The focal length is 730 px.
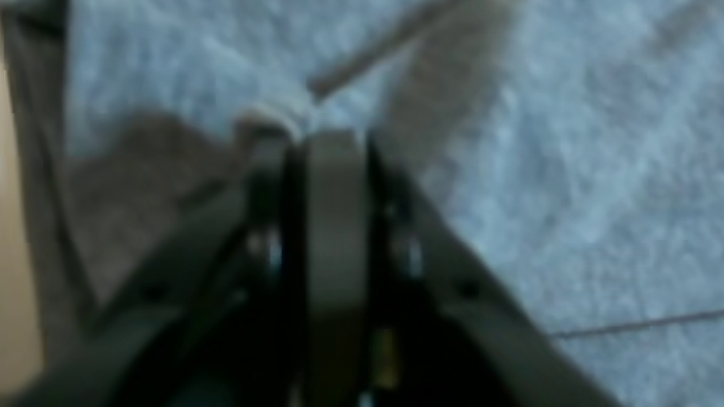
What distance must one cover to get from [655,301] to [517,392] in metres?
0.113

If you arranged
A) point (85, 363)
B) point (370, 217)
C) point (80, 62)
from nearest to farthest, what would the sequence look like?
point (85, 363) < point (370, 217) < point (80, 62)

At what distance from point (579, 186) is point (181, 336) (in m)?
0.113

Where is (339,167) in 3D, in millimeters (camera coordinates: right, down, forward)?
(-4, -5, 106)

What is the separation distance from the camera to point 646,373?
0.562 feet

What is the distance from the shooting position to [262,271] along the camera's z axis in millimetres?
94

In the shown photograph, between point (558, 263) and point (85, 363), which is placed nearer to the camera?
point (85, 363)

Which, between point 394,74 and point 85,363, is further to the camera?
point 394,74

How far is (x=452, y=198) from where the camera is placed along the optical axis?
164 millimetres

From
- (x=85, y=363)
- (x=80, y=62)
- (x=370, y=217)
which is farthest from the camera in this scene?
(x=80, y=62)

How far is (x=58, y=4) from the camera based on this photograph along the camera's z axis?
0.500 ft

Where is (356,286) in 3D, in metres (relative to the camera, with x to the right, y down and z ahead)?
(-0.001, 0.011, 0.097)

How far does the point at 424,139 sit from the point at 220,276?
0.268 ft

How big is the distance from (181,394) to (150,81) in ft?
0.302

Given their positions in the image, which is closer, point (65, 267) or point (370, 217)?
point (370, 217)

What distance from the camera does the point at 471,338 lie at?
0.079 meters

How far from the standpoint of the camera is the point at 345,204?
10.1 centimetres

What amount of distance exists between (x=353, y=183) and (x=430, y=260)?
0.70 inches

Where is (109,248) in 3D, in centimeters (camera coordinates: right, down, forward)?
(-5.5, 1.0, 15.5)

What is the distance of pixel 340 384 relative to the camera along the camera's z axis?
9.8 centimetres

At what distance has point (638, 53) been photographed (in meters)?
0.169

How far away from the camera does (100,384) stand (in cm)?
7.0
